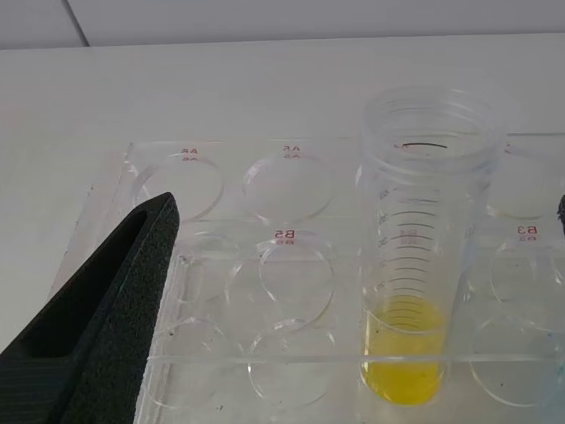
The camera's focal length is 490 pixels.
**hey which is further back, the point at x=212, y=283 or the point at x=371, y=69
Tell me briefly.**
I'd go with the point at x=371, y=69.

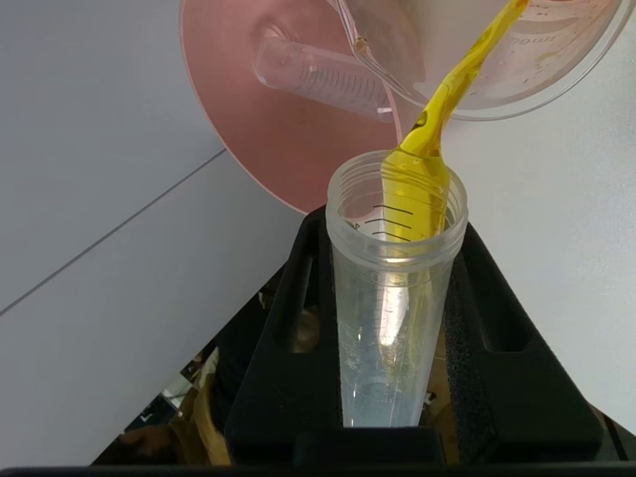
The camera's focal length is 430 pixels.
**hey which is further back, the point at x=95, y=249 or the point at x=327, y=45
Tell me briefly.**
I'd go with the point at x=95, y=249.

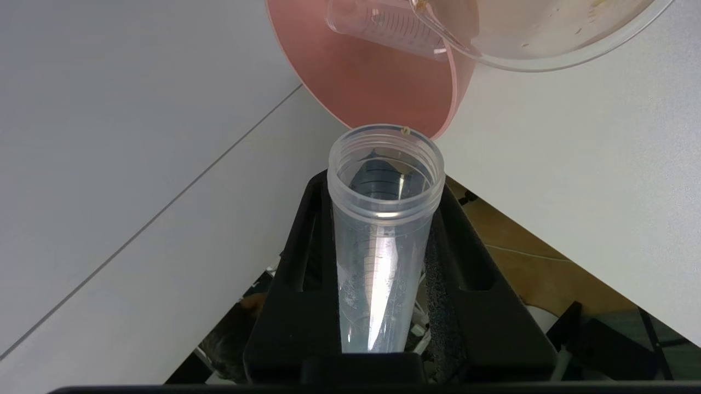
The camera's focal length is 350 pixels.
**hey which is further back, the test tube seen at x=383, y=229 or the point at x=96, y=362
Tell me briefly.**
I'd go with the point at x=96, y=362.

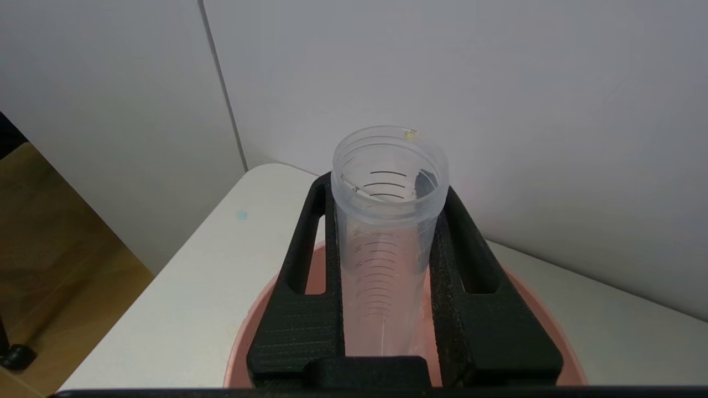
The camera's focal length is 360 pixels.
**hey which is further back, the point at x=500, y=108 or the pink bowl seen at x=243, y=332
Tell me briefly.**
I'd go with the point at x=500, y=108.

